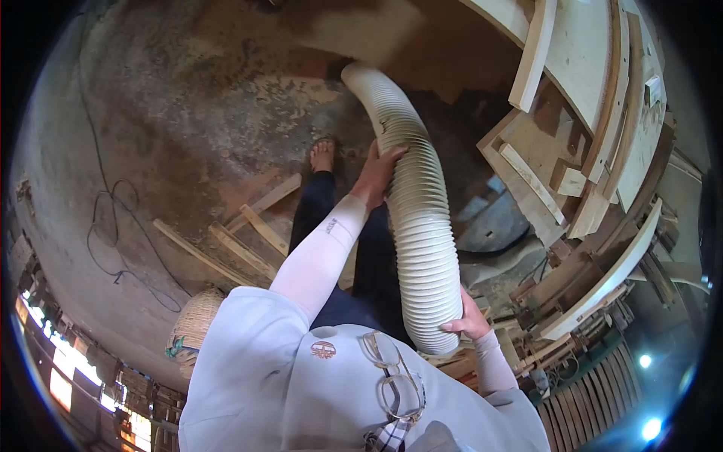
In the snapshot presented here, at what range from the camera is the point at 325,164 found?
103.7 cm

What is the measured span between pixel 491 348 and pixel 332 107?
1063 millimetres

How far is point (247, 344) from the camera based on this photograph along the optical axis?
215 millimetres

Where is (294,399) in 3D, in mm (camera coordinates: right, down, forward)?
(-61, 154, 160)

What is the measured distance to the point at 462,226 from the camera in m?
1.454

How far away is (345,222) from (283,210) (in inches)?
39.58

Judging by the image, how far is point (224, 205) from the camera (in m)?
1.160

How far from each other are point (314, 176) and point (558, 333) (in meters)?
1.339

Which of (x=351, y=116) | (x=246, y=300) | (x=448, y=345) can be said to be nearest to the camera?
(x=246, y=300)

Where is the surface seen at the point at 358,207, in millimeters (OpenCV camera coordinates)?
(-8, -37, 416)

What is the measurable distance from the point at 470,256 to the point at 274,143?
1.649 meters

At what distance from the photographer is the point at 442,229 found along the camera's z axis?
42.9 centimetres

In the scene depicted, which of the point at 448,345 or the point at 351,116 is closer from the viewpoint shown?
the point at 448,345

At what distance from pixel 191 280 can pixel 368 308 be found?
1694 millimetres

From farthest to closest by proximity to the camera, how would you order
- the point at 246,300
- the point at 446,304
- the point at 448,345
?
the point at 448,345 > the point at 446,304 > the point at 246,300

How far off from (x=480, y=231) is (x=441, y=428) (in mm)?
1541

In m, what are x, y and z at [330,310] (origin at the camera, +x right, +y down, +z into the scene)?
(-0.087, 0.220, 0.590)

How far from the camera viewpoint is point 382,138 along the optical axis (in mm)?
495

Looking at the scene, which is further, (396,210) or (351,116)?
(351,116)

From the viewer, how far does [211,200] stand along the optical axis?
113.2cm

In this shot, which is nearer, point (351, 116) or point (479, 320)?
point (479, 320)

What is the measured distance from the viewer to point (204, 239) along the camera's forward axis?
127.3cm

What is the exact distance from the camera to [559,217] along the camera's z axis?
39.2 centimetres
